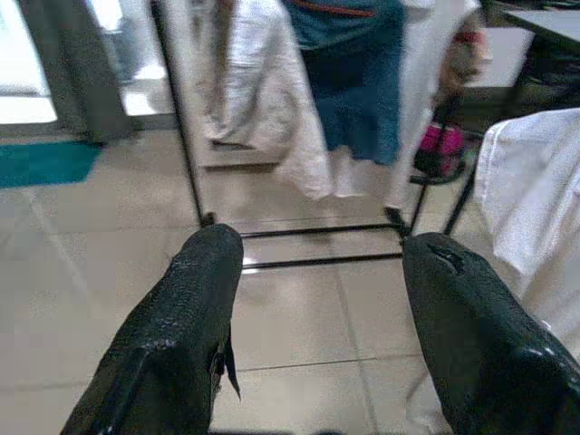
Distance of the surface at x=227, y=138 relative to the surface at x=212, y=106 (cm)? 7.4
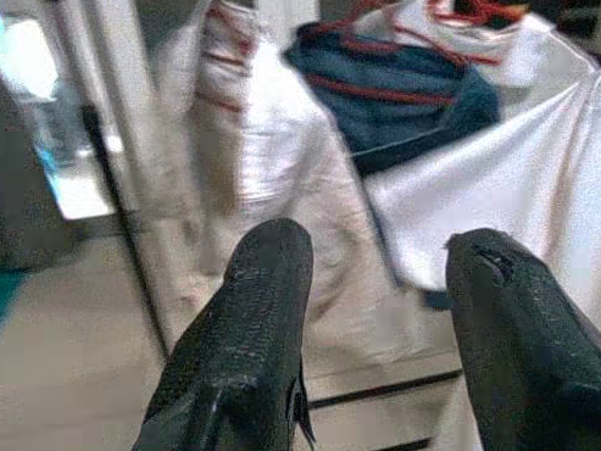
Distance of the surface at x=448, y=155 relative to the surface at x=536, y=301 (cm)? 53.3
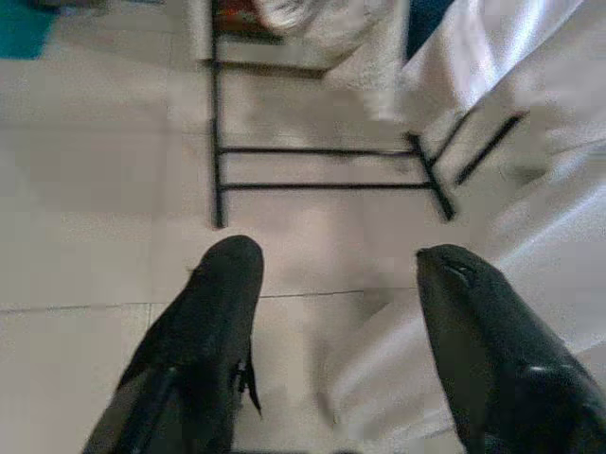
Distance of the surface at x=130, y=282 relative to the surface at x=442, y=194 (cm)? 83.4
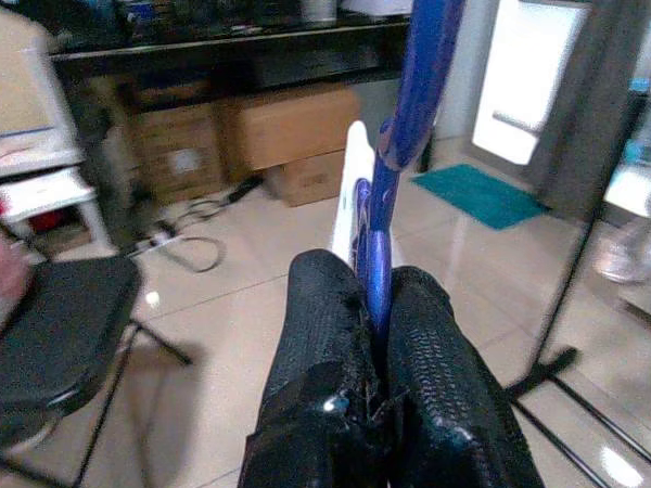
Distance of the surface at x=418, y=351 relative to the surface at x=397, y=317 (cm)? 1.0
